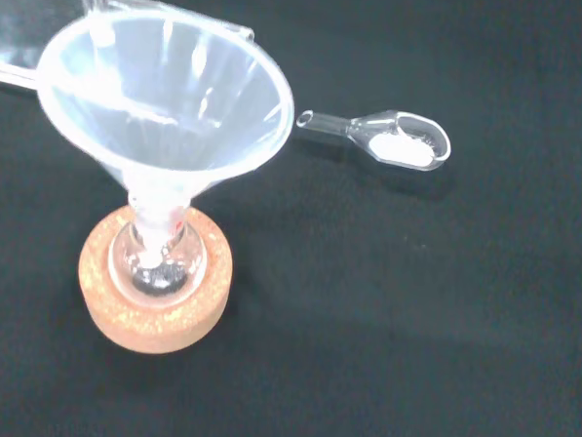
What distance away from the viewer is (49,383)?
30.7 cm

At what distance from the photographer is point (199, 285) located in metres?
0.313

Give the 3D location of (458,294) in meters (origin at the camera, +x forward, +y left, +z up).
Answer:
(0.373, -0.105, -0.047)

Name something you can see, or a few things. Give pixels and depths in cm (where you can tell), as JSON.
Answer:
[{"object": "small flask", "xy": [156, 266], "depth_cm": 30.1}, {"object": "weighing funnel", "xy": [401, 140], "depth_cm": 41.5}, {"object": "cork ring", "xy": [156, 329]}]

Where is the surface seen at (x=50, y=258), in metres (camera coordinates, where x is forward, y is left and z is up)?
(0.340, 0.136, -0.023)

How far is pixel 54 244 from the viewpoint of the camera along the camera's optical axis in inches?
13.58

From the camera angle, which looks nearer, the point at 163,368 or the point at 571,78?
the point at 163,368

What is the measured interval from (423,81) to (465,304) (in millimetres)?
183

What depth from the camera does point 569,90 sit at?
1.580 feet

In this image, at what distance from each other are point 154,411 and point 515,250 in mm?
249

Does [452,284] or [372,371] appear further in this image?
[452,284]

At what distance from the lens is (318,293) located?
35.8 cm

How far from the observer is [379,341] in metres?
0.348

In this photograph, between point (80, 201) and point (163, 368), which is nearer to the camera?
point (163, 368)

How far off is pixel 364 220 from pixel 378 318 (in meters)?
0.067

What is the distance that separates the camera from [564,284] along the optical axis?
1.278 ft

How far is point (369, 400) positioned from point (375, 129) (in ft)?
0.600

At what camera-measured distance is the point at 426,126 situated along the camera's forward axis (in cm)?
42.3
